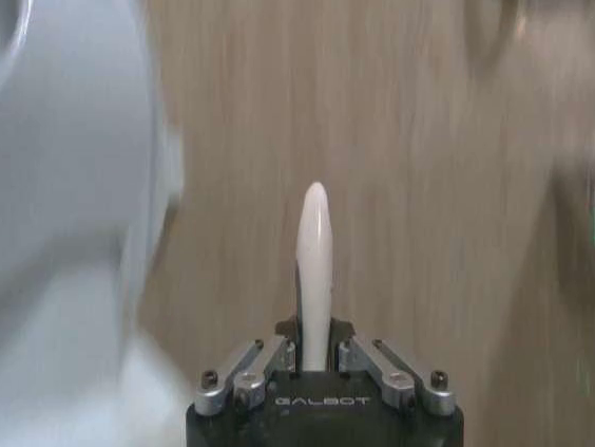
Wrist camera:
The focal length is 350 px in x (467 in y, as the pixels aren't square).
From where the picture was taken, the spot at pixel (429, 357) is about 44.7 centimetres away.
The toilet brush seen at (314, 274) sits 19.1 centimetres from the camera.
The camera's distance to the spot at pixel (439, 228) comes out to 43.8 centimetres.
